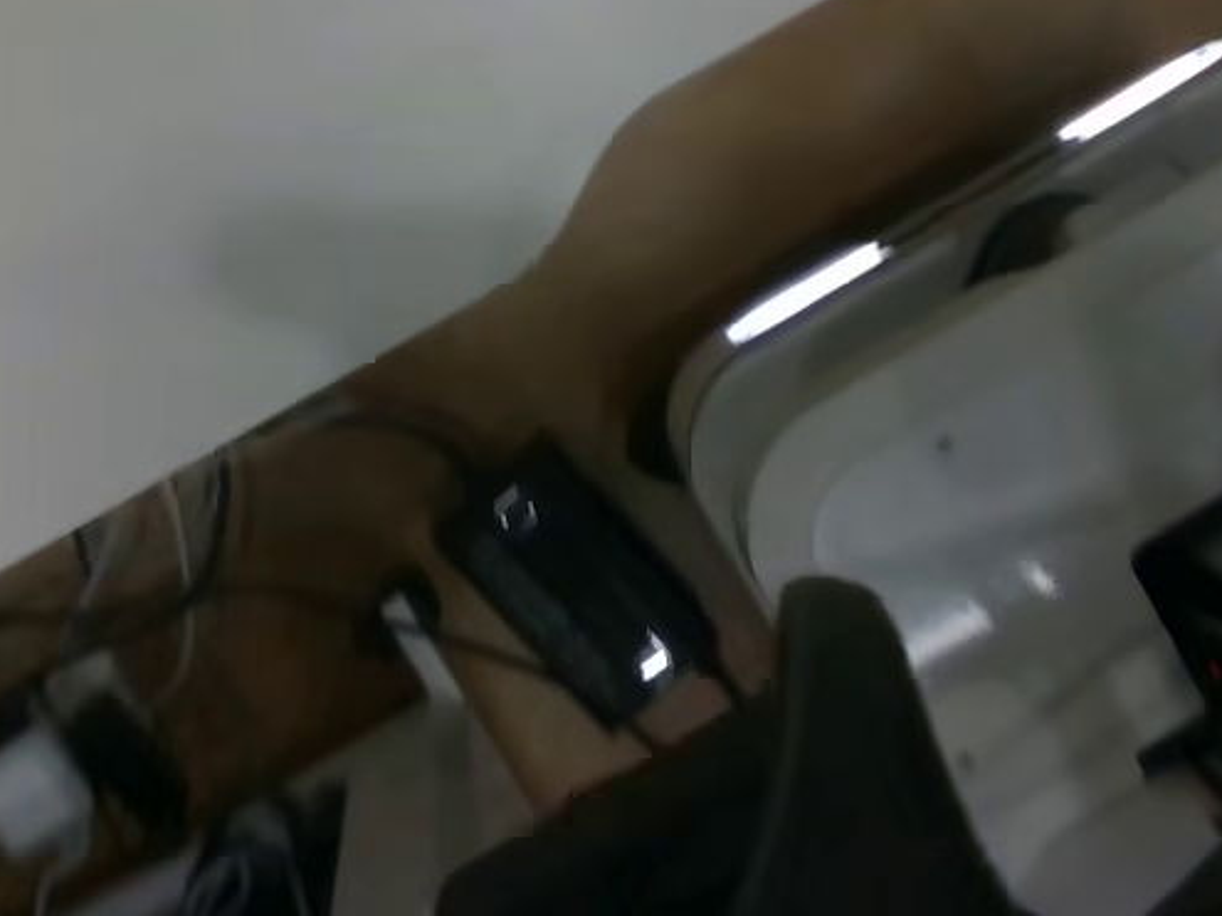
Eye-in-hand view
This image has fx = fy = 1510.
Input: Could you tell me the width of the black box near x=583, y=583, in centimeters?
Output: About 13.7 cm
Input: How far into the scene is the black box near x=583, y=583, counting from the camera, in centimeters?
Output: About 133.1 cm
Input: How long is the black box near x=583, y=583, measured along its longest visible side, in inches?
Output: About 9.7 in
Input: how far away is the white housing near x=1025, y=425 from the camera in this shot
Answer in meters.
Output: About 0.739 m
